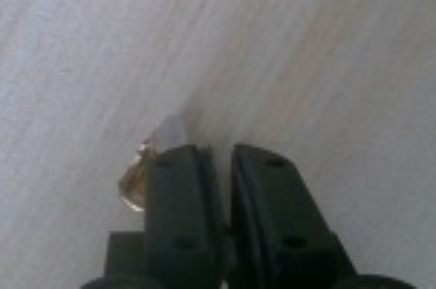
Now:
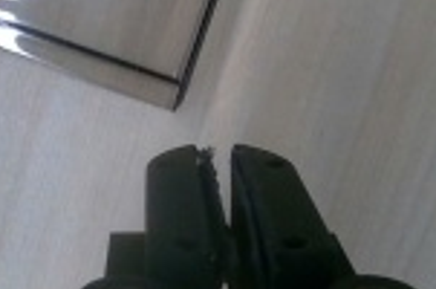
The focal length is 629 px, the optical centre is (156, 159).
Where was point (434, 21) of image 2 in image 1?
out of view
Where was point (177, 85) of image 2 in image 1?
out of view
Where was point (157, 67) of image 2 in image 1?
out of view
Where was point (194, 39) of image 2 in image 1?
out of view
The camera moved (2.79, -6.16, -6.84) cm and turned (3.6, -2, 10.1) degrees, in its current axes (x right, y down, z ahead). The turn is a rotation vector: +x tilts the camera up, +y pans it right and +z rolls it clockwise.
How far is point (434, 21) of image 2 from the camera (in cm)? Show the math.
In image 1: out of view, so can't triangulate
Depth by eye ≈ 16.9 cm
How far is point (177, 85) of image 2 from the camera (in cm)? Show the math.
In image 1: out of view, so can't triangulate
Depth by eye ≈ 17.1 cm
